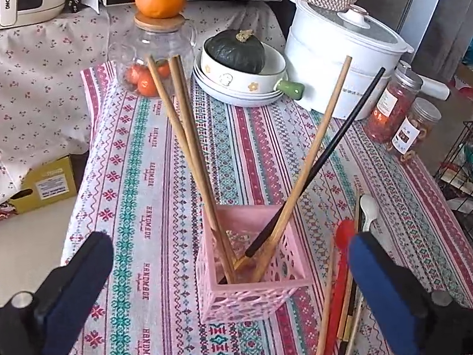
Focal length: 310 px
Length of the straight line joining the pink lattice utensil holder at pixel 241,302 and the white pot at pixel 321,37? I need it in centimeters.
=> Around 41.6 cm, point to point.
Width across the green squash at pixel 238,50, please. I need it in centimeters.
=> Close to 9.9 cm.
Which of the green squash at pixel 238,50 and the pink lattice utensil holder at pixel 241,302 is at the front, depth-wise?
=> It's the pink lattice utensil holder.
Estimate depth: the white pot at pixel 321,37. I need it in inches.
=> Looks like 18.2 in.
